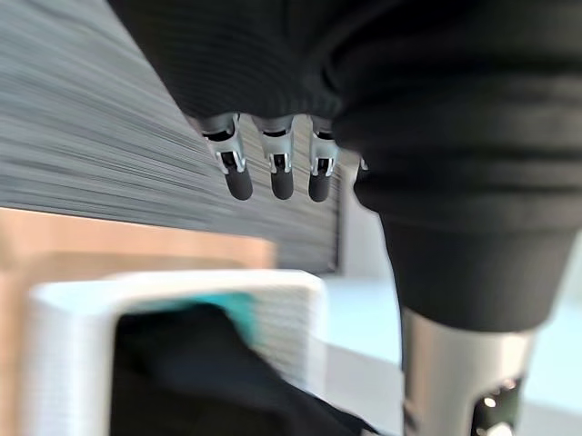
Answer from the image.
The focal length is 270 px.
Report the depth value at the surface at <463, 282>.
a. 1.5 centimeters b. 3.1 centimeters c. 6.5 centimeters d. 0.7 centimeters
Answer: c
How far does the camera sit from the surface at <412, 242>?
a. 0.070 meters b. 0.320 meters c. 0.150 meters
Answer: a
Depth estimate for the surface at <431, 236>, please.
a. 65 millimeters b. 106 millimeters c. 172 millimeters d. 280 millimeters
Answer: a
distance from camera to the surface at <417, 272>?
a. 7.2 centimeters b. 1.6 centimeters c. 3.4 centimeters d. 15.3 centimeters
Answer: a
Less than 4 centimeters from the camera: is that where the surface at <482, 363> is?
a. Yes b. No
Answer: b
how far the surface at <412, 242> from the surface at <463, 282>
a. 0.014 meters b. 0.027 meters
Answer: a
